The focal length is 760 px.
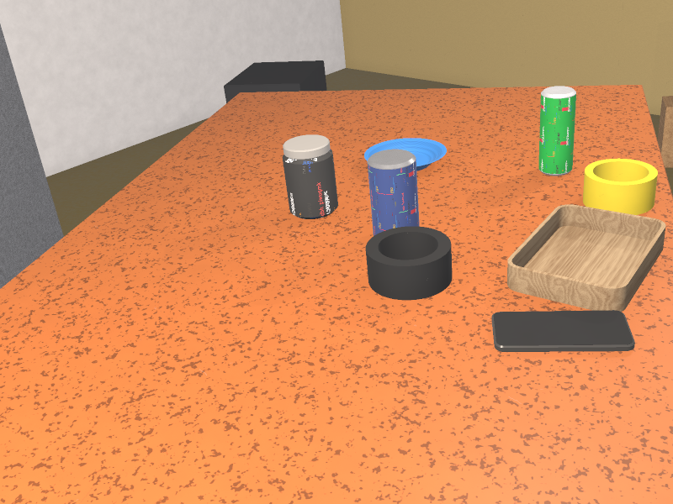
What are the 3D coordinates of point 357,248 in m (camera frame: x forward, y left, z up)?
(1.068, -0.029, 0.005)

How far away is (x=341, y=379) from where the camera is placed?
80.8 centimetres

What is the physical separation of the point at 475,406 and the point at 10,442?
47.0 cm

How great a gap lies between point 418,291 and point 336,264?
14.8cm

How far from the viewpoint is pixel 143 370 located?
85.7cm

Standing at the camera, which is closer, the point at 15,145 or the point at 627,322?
the point at 627,322

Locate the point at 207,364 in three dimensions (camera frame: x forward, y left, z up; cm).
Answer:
(85.6, 14.6, -12.7)

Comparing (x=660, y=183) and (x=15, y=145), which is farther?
(x=15, y=145)

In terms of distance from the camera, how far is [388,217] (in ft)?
3.407

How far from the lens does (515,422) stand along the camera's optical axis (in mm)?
724

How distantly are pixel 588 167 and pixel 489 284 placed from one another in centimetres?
29.7

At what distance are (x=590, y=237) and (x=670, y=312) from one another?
191 mm

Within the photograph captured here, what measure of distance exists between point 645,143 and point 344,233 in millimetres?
576

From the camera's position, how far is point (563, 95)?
115.7cm

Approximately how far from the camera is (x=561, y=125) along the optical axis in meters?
1.176

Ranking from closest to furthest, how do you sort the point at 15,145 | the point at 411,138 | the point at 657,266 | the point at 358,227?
the point at 657,266 → the point at 358,227 → the point at 411,138 → the point at 15,145

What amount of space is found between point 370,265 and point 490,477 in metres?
0.348

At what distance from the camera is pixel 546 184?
119.5cm

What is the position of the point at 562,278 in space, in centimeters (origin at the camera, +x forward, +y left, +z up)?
(88.1, -26.2, -3.1)

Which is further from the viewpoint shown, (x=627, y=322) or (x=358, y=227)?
(x=358, y=227)

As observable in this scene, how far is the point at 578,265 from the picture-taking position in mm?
963

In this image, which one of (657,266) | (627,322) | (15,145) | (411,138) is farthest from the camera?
(15,145)

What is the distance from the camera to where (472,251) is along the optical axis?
1027 mm
